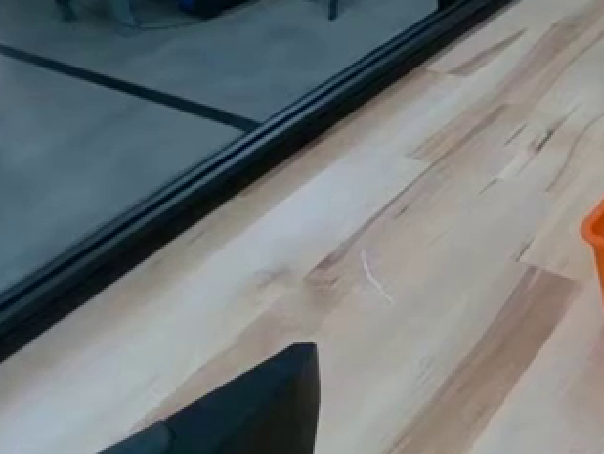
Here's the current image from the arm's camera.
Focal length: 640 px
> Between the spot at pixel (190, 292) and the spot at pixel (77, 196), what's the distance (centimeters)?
206.9 centimeters.
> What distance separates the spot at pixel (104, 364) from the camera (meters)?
0.328 meters.
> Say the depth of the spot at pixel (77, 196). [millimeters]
2309 millimeters.
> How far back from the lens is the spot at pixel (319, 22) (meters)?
3.164 meters.
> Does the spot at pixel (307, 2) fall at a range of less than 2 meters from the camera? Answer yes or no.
No.
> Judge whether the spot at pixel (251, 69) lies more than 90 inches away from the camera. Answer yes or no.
Yes.
